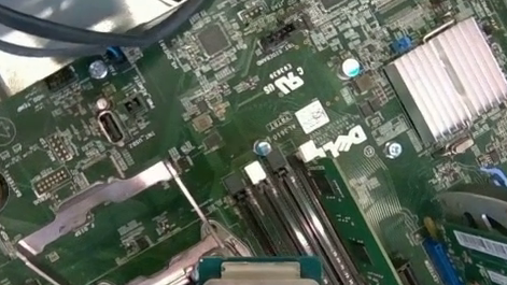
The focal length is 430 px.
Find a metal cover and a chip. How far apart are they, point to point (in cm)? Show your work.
Metal cover: at (449, 82), depth ~ 19.2 cm
Chip: at (214, 42), depth ~ 19.4 cm
Offset across the image ~ 10.8 cm
Depth offset = 19.4 - 19.2 = 0.2 cm
Total distance = sqrt(offset across the image**2 + depth offset**2) = sqrt(10.8**2 + 0.2**2) = 10.8 cm
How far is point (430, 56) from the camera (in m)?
0.191
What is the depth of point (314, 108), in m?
0.198
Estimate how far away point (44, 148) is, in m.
0.189
